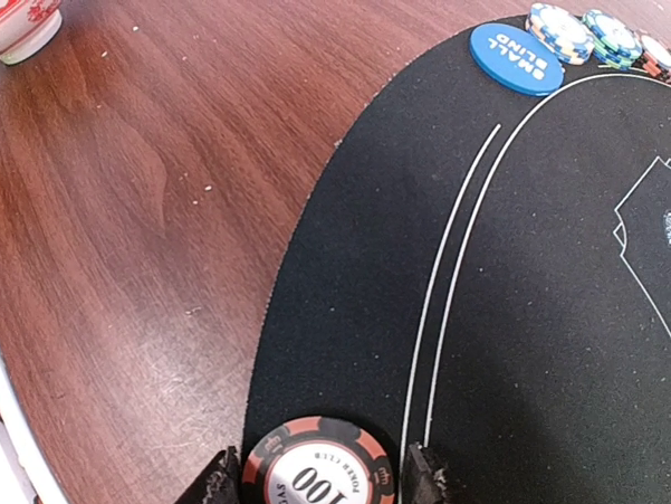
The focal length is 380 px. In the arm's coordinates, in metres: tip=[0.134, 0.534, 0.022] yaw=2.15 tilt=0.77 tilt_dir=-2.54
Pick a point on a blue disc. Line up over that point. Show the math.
Blue disc: at (508, 53)
Spot straight below the gripper: (325, 468)
Gap right in the image: about 0.089 m
Gap up in the image: about 0.159 m
Image right, in the arm's axes = (cos(yaw), sin(yaw)) = (cos(2.15), sin(2.15)) = (-0.547, 0.837)
Image up, in the arm's axes = (-sin(yaw), cos(yaw)) = (-0.837, -0.547)
Move = gap right * image right + gap up * image up = 0.089 * (-0.547, 0.837) + 0.159 * (-0.837, -0.547) = (-0.182, -0.012) m
Target = tip + move = (0.134, 0.534) + (-0.182, -0.012) = (-0.048, 0.522) m
Length of the move = sqrt((-0.182)^2 + (-0.012)^2) = 0.182 m
Lined up already (within 0.02 m)? 0.182 >= 0.02, so no
